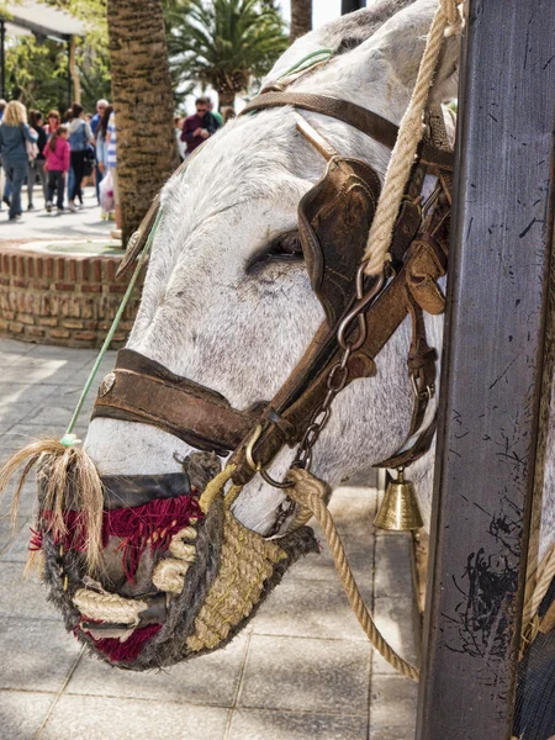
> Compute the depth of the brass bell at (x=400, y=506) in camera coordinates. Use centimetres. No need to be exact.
163 cm
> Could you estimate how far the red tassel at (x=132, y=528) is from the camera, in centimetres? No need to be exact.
133 cm
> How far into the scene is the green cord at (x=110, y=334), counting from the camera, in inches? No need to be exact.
59 in
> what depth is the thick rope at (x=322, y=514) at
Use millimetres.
1358 mm
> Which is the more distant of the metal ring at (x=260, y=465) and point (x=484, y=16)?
The metal ring at (x=260, y=465)
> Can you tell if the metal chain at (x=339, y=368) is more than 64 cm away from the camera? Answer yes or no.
Yes
